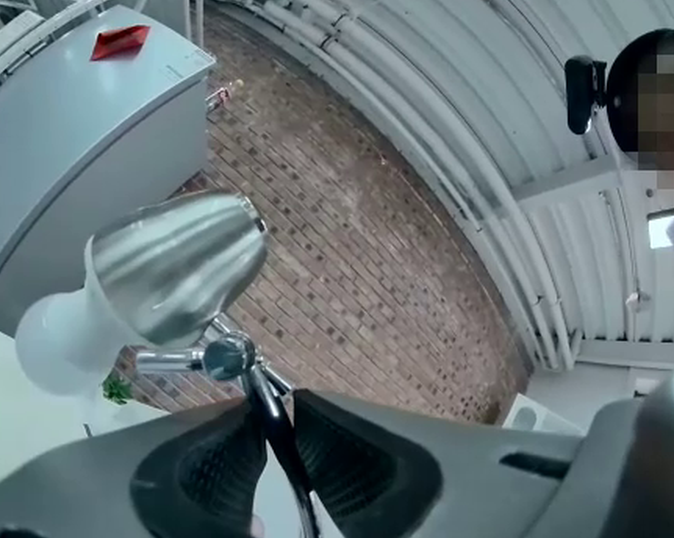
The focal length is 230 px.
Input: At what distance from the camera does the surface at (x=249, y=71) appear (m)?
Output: Maybe 1.169 metres.
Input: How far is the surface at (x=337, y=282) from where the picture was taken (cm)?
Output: The camera is 124.5 centimetres from the surface at (x=337, y=282).
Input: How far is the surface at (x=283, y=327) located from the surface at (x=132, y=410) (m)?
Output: It's about 0.753 metres.
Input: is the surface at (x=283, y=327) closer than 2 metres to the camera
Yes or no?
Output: yes
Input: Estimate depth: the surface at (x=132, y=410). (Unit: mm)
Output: The surface at (x=132, y=410) sits about 365 millimetres away.
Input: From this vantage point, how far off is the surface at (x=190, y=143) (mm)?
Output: Close to 693 millimetres.
